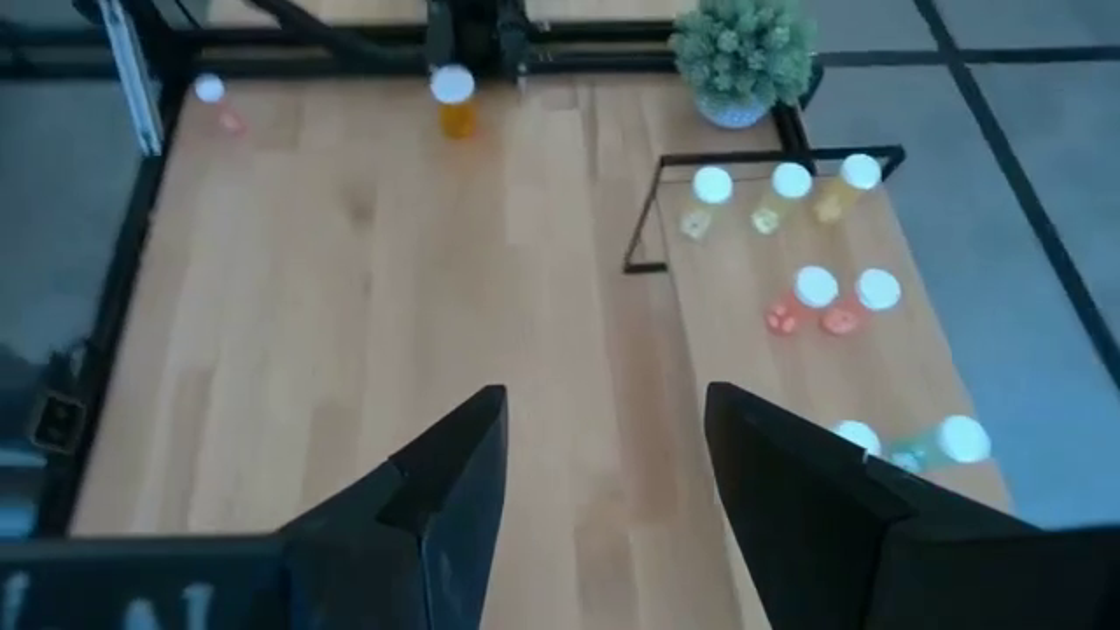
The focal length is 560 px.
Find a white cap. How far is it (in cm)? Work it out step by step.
Location: (877, 286)
Edge pixels: (856, 289), (900, 289)
Size in the image = 900 - 856 = 44 px
True size ≈ 2.9 cm
Depth = focal length · true size / size in the image = 560 · 2.9 / 44 = 36.9 cm
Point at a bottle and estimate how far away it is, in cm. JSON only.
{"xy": [791, 181], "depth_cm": 39.8}
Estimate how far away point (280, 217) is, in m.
0.606
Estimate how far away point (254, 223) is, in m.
0.602
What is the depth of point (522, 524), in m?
0.486
